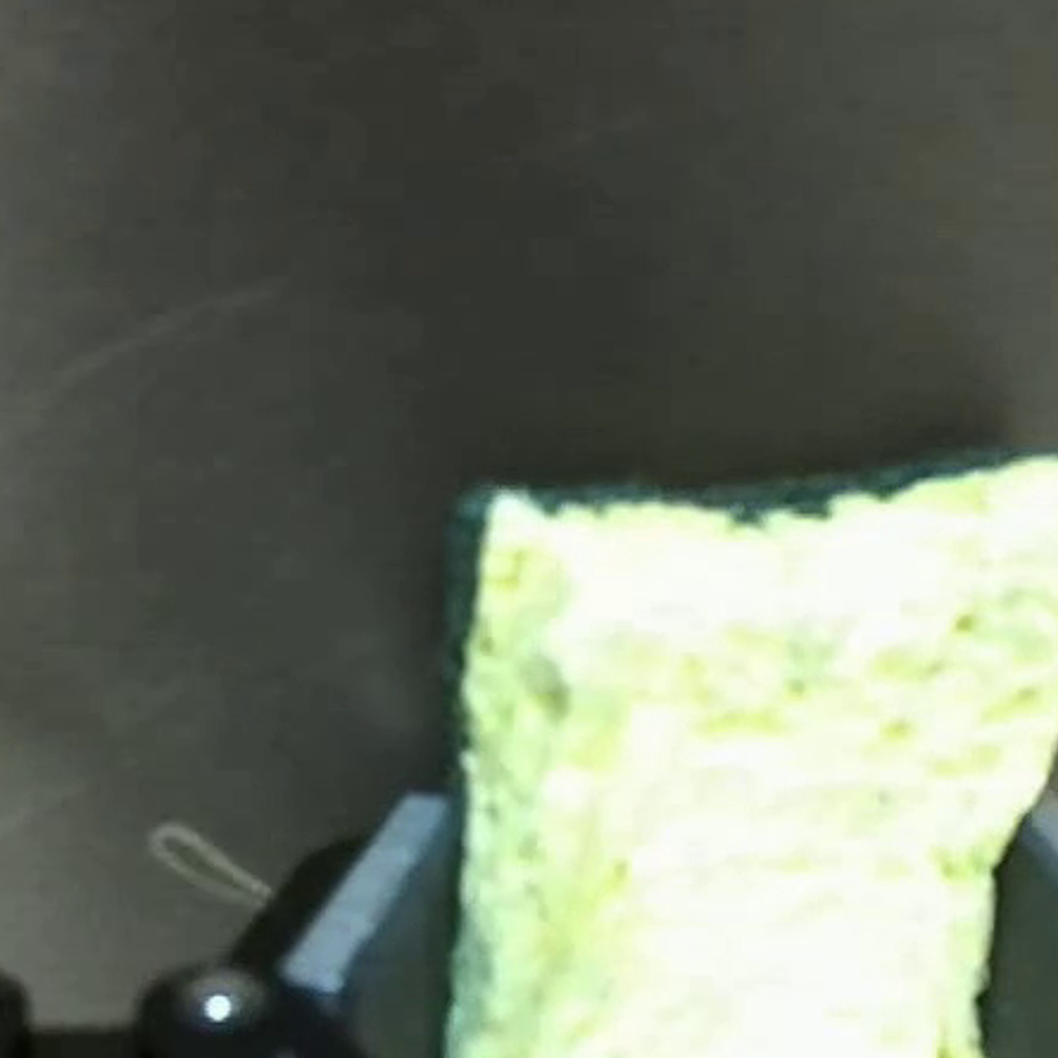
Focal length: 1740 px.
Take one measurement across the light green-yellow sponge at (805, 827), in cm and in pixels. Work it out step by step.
Physical size ~ 4.7 cm
Edge pixels: (468, 811), (1007, 837)
Apparent size = sqrt((1007 - 468)**2 + (837 - 811)**2) = 540 px
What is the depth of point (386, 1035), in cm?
11.9
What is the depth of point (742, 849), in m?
0.142
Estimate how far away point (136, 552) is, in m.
0.148
